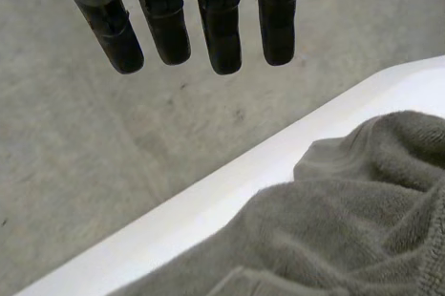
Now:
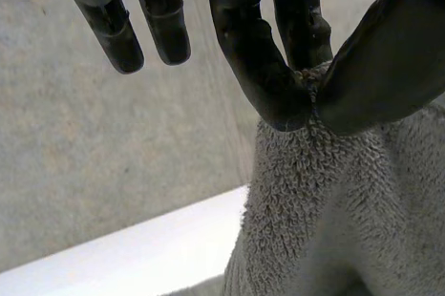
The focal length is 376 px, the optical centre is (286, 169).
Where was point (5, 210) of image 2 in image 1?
out of view
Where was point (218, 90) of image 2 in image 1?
[99, 104]
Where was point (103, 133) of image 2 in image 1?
out of view
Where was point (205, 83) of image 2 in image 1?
[81, 99]
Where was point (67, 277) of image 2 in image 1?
out of view
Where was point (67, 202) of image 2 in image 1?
out of view
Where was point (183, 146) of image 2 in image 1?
[73, 177]
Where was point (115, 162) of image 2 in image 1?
out of view
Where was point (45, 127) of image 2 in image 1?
out of view
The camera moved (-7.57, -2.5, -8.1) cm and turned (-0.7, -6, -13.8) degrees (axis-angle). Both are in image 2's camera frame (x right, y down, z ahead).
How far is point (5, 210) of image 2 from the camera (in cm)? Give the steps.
Same point in image 1: out of view, so can't triangulate
Depth by eye: about 59.6 cm
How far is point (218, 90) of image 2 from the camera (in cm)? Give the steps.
Same point in image 1: (99, 104)
Lens distortion: small
With the camera's turn undone = (99, 104) rotated by (0.7, 6, 13.8) degrees = (165, 66)
Shift in x = 165 - 218 = -53 px
Pixels from centre = 165 - 286 = -121 px
Depth = (focal length * move right - pixels from centre * move ahead) / shift = (376 * (-7.57) - (-121) * (-8.1)) / (-53) = (-2846.32 - 980.1) / (-53) = -3826.42 / (-53) = 72.2 cm
